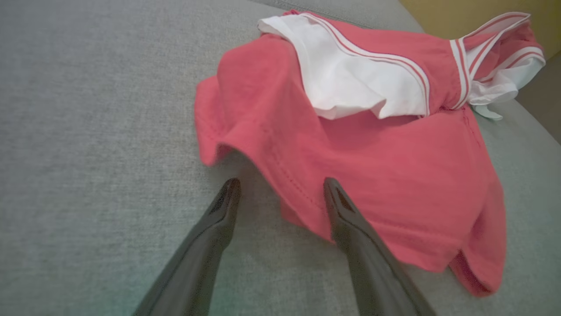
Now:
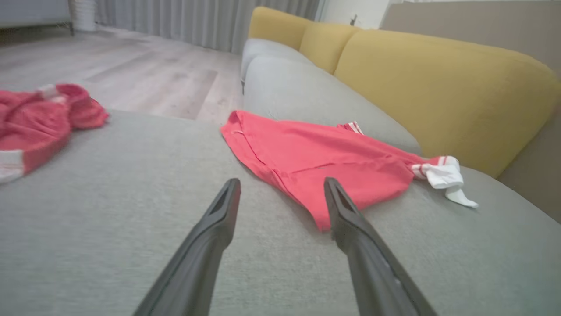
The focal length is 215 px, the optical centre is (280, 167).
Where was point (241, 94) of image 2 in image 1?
out of view
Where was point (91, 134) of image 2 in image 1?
out of view
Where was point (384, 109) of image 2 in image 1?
out of view
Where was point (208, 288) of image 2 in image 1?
on the gripper
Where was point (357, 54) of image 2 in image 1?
out of view
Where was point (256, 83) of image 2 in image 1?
out of view
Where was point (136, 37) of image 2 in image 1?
out of view
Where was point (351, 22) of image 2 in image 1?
out of view
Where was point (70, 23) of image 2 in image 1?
out of view
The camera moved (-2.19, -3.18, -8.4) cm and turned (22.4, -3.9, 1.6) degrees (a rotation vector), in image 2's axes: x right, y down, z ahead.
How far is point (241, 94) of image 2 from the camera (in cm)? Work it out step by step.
Match in image 1: out of view, so can't triangulate
Depth by eye ≈ 170.6 cm
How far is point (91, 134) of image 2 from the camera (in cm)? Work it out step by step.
Match in image 1: out of view, so can't triangulate
Depth by eye ≈ 26.8 cm
